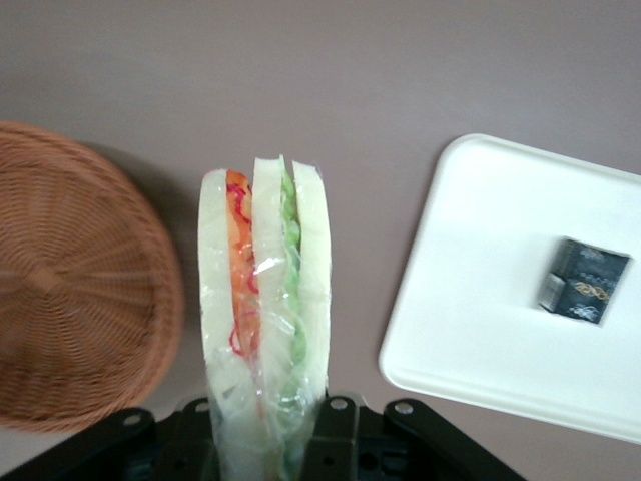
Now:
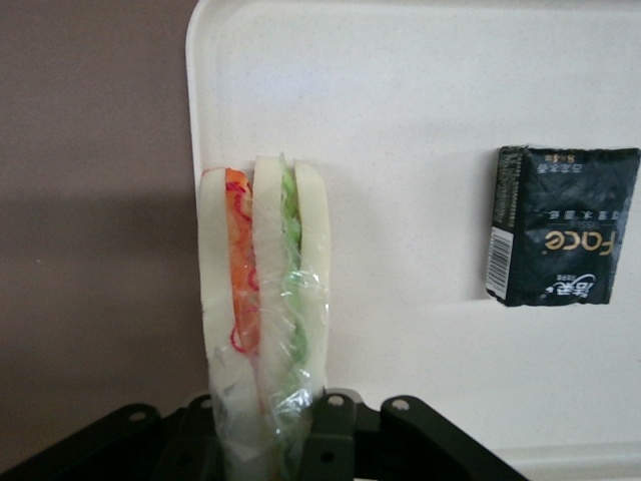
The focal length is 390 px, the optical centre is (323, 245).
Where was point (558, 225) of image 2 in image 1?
[583, 280]
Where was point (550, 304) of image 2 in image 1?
[571, 317]
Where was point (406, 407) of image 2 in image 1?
on the gripper
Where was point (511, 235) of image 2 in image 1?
[560, 279]
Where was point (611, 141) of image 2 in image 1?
[620, 247]
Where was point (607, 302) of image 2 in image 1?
[597, 322]
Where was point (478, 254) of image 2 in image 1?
[538, 284]
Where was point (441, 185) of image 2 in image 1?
[530, 246]
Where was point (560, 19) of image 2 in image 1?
[609, 184]
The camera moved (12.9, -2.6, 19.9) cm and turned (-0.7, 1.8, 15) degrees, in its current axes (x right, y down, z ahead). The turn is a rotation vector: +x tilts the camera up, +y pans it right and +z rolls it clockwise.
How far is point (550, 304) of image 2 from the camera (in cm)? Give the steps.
Match in image 1: (571, 317)
Lens distortion: small
Without the rotation = (571, 317) rotated by (0.7, -1.8, -15) degrees = (563, 247)
Disparity in y = 247 - 304 = -57 px
Pixels from centre = 247 - 245 = 2 px
Depth = (focal length · move down - pixels from centre · move ahead) / disparity = (390 · (-2.6) - 2 · 19.9) / (-57) = (-1014 - 39.8) / (-57) = -1053.8 / (-57) = 18.5 cm
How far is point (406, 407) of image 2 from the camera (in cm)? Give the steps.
Match in image 1: it moves with the camera, so can't triangulate
Depth by eye ≈ 11.3 cm
